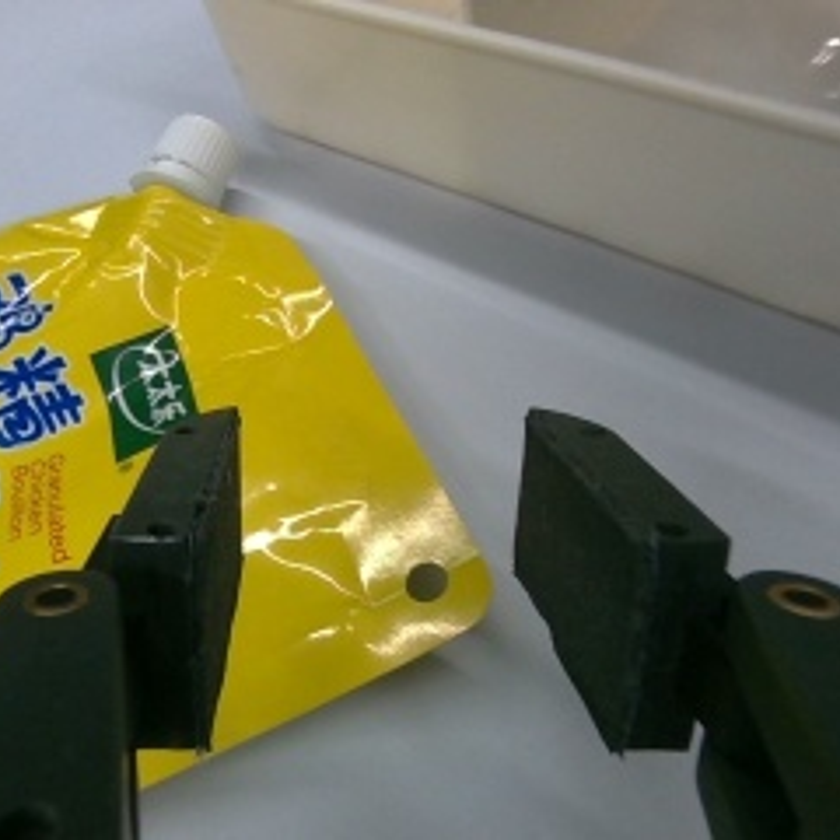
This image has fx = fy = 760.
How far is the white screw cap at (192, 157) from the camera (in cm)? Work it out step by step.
Physical size ≈ 1.8 cm
Edge pixels: (157, 149), (231, 167)
Size in pixels = √((231 - 157)² + (167 - 149)²) = 76 px
Depth = focal length × physical size / size in pixels = 760 × 1.8 / 76 = 18.0 cm
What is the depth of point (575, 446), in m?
0.087
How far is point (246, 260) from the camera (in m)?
0.172
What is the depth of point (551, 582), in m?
0.088
